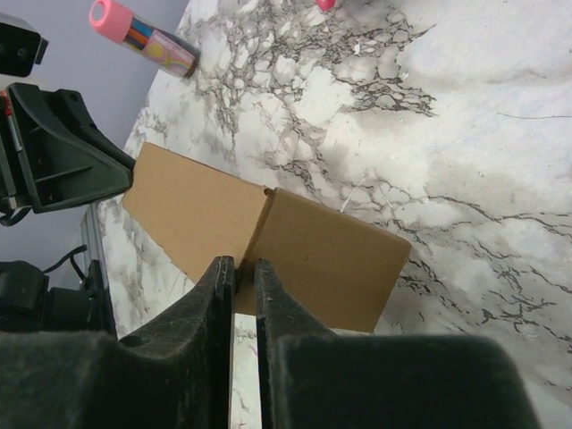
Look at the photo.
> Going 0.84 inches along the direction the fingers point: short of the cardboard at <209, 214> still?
Yes.
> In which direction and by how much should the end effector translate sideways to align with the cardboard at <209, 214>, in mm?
Left 18 millimeters.
